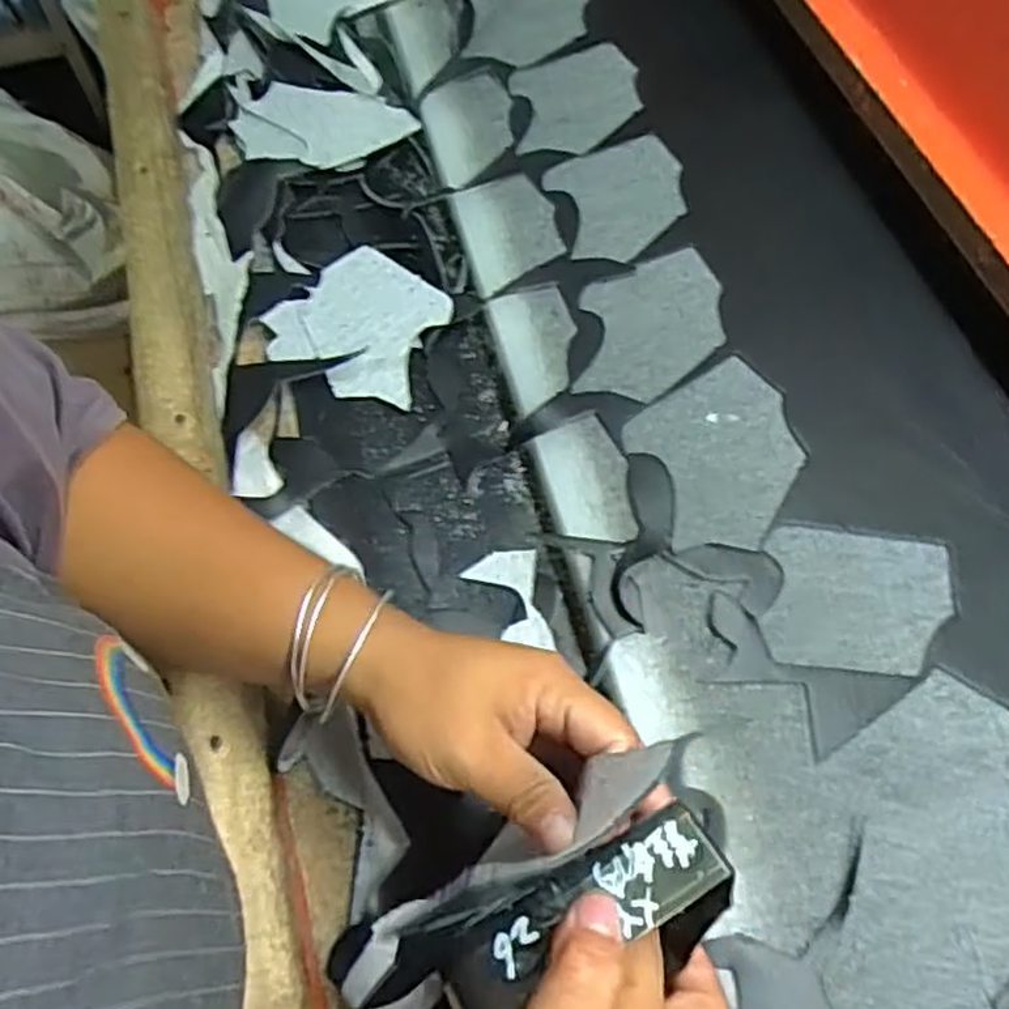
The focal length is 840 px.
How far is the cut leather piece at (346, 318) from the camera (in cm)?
59.0
